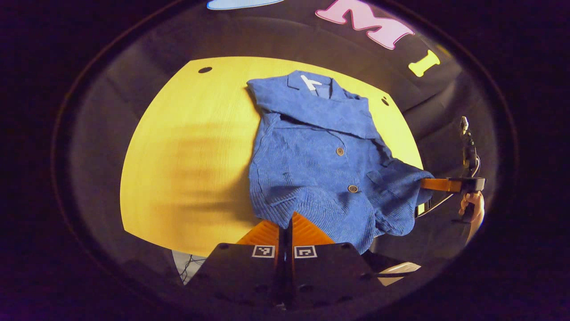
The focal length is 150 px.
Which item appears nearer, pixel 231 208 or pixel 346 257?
pixel 346 257

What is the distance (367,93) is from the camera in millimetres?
524

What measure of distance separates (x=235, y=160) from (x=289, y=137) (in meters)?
0.14

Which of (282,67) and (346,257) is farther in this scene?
(282,67)

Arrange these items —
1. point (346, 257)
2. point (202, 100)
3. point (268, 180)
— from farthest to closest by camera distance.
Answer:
1. point (202, 100)
2. point (268, 180)
3. point (346, 257)

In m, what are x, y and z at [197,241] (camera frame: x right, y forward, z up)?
(-0.200, 0.233, -0.201)

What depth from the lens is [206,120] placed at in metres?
0.33

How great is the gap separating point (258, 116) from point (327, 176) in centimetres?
25.0

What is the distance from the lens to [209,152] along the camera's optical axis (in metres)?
0.31

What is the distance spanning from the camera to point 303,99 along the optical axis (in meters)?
0.37

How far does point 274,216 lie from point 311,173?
18.7 cm

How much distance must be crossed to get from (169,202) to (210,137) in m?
0.22

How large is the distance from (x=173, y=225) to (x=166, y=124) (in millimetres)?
322

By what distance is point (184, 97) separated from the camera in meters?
0.34

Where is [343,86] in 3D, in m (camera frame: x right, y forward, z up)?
(0.255, 0.493, 0.382)

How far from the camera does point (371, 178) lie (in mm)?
326

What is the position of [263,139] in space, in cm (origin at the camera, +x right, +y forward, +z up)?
(-4.7, 31.0, 6.3)

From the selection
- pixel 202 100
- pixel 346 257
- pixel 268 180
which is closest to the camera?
pixel 346 257

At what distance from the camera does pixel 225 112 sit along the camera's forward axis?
1.152 ft

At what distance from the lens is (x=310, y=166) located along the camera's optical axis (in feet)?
1.00

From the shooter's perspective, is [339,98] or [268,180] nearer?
[268,180]

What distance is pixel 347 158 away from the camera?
0.34 metres

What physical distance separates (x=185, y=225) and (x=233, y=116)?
1.120 feet
